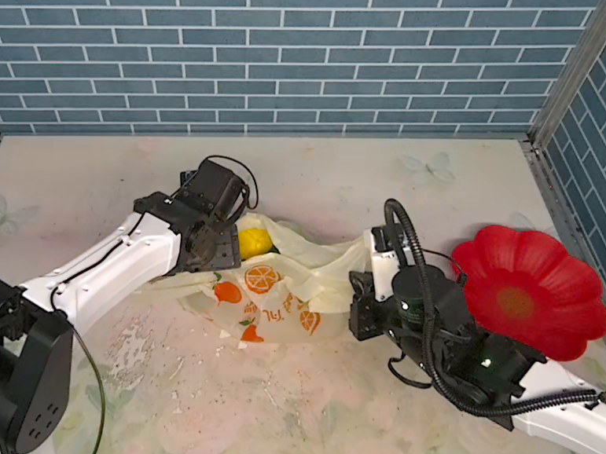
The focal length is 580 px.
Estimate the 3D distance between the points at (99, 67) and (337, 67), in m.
0.466
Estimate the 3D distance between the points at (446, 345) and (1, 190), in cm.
90.9
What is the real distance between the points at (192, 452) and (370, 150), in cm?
69.6
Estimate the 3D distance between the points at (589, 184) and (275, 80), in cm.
64.0
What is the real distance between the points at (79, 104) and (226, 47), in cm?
34.4
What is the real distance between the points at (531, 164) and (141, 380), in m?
0.903
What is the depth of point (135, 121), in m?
1.250
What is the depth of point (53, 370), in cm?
47.2
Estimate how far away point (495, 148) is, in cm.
123.5
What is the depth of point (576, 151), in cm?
115.9
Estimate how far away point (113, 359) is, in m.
0.920
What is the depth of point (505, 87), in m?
1.180
